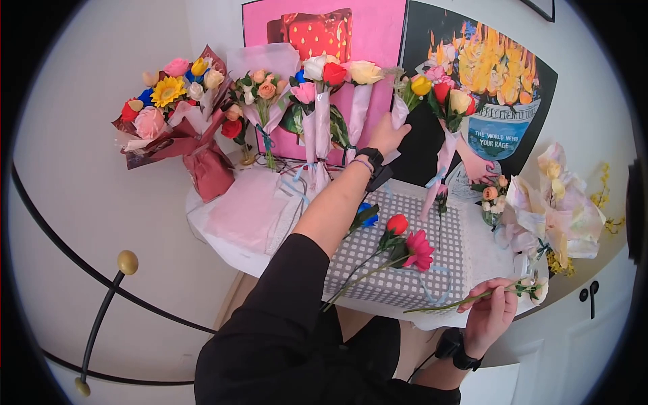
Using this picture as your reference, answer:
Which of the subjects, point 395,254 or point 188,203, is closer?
point 395,254

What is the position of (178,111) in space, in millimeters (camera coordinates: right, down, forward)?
(-320, -219, 326)

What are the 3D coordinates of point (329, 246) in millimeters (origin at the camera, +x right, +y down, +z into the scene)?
(5, 52, 317)

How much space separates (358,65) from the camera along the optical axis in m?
0.353

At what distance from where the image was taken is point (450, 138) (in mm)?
407

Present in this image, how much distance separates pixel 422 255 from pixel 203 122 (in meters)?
0.627

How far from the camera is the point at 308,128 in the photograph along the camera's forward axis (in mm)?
518

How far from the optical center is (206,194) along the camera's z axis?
0.599m

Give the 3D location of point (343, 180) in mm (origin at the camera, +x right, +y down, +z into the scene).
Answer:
(29, -54, 351)

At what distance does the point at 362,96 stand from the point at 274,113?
26.8cm

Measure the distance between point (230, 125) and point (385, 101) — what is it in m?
0.447

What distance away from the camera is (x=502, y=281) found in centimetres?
17.6

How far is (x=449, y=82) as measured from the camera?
14.63 inches

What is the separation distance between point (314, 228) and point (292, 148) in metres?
0.472

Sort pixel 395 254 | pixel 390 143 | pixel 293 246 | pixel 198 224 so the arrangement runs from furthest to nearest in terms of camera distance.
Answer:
pixel 198 224 → pixel 395 254 → pixel 390 143 → pixel 293 246

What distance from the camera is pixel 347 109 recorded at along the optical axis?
20.91 inches

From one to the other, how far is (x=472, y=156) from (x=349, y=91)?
40.8cm

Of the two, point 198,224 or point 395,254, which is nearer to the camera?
point 395,254

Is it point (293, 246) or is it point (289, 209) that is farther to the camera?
point (289, 209)

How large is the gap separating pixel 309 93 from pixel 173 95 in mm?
336

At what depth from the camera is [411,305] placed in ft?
1.533

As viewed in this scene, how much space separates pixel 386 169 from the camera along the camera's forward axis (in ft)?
1.387

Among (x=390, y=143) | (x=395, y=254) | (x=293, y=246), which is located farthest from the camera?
(x=395, y=254)
